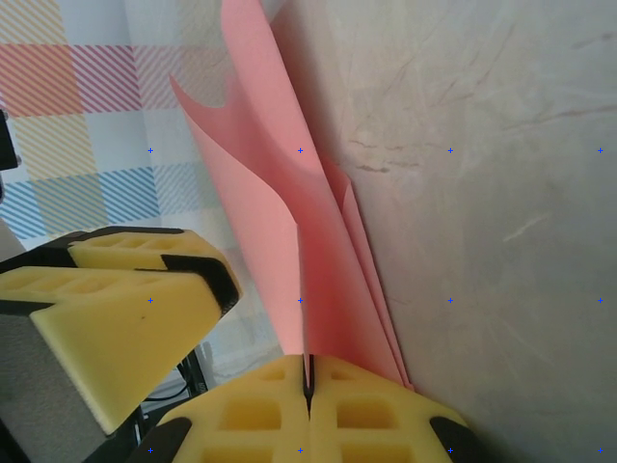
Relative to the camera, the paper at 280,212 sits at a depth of 9.4 centimetres.
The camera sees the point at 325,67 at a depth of 8.1 centimetres.
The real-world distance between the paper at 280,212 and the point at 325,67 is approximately 3.5 centimetres.
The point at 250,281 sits 16.9 centimetres from the camera.
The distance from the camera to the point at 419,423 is 6.0 centimetres.
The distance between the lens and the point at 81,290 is 9.8 centimetres.
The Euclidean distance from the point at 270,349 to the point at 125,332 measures 8.0 centimetres.
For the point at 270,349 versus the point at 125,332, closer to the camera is the point at 125,332.
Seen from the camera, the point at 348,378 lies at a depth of 7.8 centimetres.
